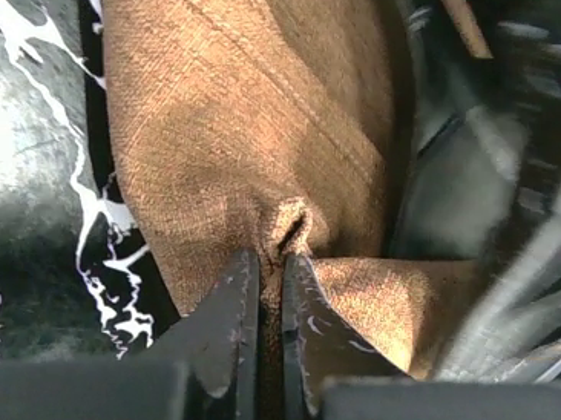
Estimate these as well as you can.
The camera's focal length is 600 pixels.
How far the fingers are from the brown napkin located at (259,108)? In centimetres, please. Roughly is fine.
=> 4 cm.
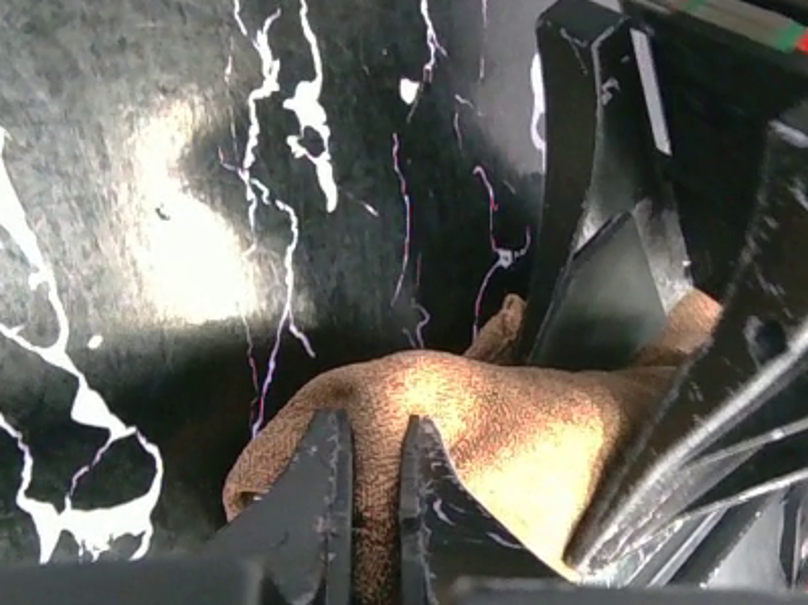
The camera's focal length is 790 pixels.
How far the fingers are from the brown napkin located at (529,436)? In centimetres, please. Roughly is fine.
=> 3 cm.
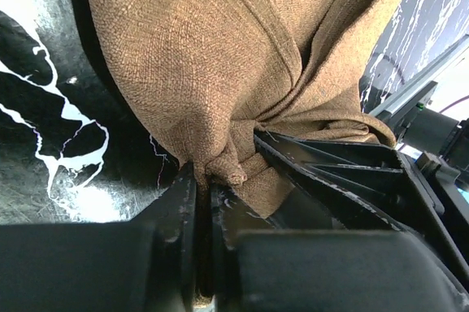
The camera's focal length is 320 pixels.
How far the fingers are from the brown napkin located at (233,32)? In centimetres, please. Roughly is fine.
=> 6 cm.
